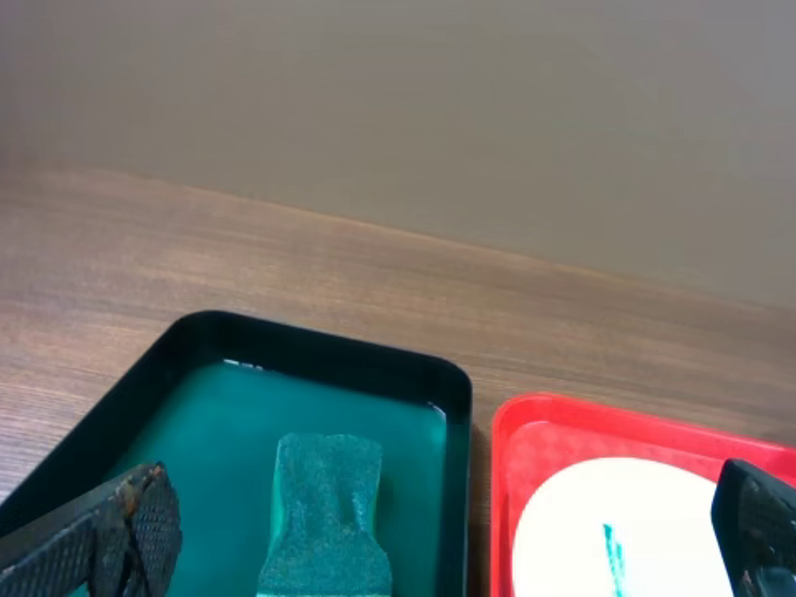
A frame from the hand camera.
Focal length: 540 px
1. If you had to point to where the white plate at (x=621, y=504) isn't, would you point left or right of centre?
Left
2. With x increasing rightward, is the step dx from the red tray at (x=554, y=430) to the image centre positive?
No
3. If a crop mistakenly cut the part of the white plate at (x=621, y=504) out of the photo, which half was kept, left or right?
Left
